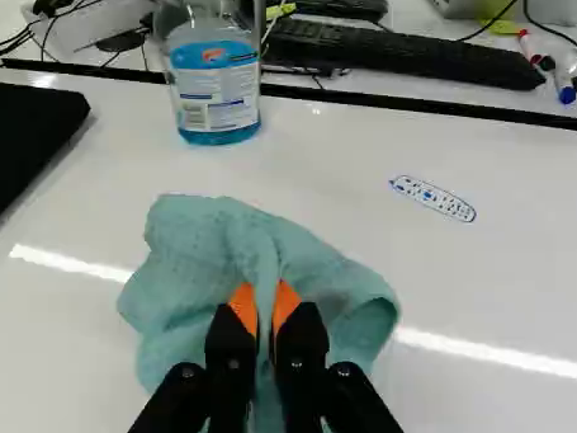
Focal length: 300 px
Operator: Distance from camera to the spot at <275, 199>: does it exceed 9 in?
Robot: Yes
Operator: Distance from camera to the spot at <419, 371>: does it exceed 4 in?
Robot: Yes
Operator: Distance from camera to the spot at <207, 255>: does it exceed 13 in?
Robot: No
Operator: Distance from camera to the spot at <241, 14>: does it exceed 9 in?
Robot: Yes
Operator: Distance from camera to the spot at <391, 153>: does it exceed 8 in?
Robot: Yes
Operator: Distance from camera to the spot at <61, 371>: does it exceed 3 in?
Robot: Yes
